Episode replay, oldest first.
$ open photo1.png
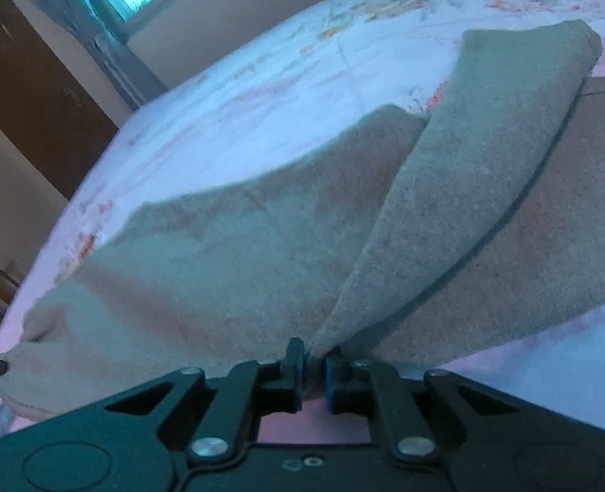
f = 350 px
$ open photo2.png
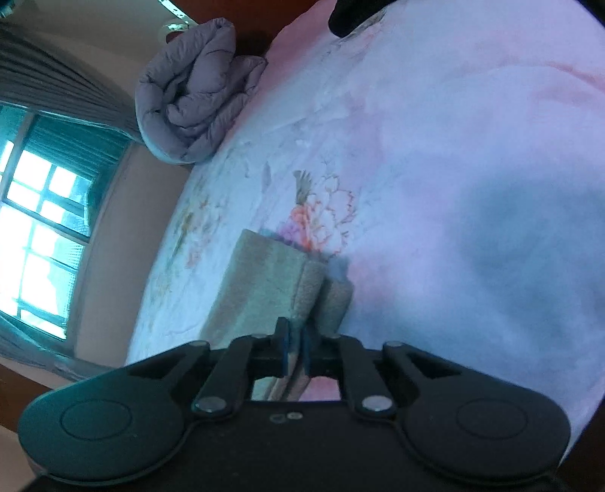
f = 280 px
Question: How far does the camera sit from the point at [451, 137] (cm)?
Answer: 12.6 cm

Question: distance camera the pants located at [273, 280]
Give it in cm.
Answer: 18.1 cm

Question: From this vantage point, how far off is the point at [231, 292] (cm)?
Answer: 21.0 cm

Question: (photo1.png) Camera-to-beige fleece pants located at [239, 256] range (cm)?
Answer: 21.3 cm

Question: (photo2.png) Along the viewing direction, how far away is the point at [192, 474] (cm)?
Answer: 3.6 cm

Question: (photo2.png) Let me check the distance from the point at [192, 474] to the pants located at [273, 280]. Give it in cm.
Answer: 14.7 cm

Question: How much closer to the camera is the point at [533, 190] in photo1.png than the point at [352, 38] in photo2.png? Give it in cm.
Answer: 16.7 cm

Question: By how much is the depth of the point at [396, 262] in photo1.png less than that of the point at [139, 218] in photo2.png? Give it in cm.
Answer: 144.5 cm

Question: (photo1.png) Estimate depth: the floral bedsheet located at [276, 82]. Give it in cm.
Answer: 50.3 cm

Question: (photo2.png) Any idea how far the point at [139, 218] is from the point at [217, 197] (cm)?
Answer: 136.9 cm

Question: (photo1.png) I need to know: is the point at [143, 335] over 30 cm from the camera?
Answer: no

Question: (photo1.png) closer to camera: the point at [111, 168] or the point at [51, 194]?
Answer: the point at [111, 168]

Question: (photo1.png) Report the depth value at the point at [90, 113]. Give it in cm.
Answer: 175.2 cm

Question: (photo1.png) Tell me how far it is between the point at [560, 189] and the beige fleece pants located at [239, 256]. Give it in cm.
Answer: 18.0 cm

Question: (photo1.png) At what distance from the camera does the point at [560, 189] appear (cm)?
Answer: 12.4 cm

